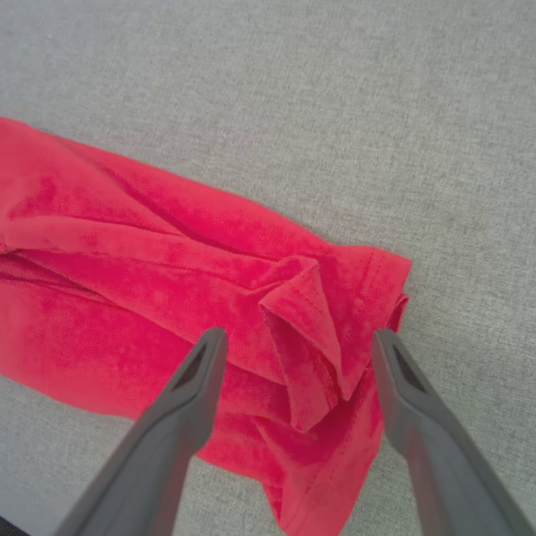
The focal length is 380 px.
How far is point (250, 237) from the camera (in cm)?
17.2
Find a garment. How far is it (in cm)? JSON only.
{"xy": [111, 251], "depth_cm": 17.2}
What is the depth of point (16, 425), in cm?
20.5
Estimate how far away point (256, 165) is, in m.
0.200
